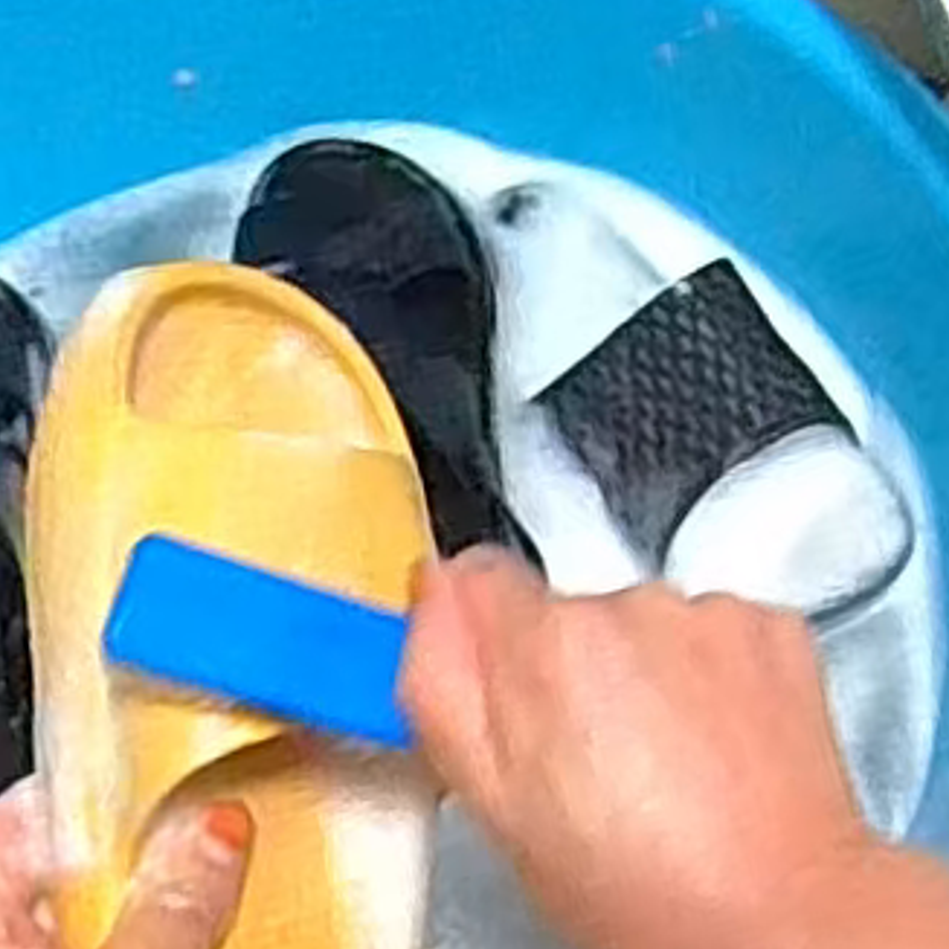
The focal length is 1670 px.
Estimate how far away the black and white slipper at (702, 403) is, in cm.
66.6
